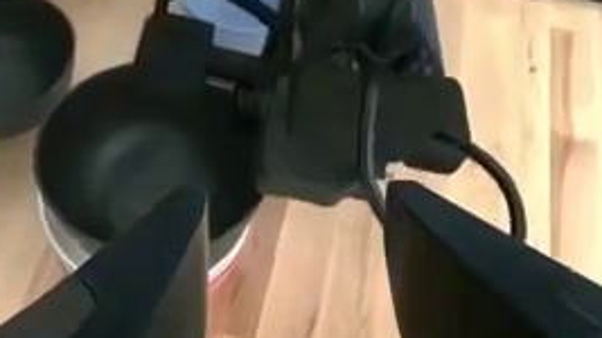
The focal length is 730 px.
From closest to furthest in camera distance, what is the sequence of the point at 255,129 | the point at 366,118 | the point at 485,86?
1. the point at 366,118
2. the point at 255,129
3. the point at 485,86

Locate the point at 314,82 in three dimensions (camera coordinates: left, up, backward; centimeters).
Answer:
(-0.5, 3.5, -28.9)

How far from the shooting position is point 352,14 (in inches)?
10.66

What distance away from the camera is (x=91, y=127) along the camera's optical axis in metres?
0.48

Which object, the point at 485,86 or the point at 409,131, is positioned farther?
the point at 485,86

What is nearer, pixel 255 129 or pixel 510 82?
pixel 255 129

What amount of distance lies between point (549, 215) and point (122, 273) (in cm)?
64.2

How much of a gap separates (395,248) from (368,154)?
19.3cm

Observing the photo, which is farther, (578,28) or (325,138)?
(578,28)

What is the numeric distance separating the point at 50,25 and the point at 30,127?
0.10 m

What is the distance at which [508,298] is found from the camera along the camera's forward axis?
7.2 centimetres

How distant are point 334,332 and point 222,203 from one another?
0.17 metres

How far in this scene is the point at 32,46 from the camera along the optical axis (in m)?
0.66

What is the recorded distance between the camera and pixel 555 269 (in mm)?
79

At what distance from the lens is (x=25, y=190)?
63.1 cm

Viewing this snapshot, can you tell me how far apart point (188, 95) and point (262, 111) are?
0.04 meters

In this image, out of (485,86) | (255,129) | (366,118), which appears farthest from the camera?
(485,86)

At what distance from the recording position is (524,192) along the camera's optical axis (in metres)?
0.68

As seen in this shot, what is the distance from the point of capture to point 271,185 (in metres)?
0.35

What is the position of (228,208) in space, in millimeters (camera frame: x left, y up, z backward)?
(48, -25, -478)

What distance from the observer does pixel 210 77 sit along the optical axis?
0.40 m

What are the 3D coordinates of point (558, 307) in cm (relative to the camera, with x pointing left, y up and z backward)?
(-2.3, -1.2, -7.1)

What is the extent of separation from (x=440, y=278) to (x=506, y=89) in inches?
27.24
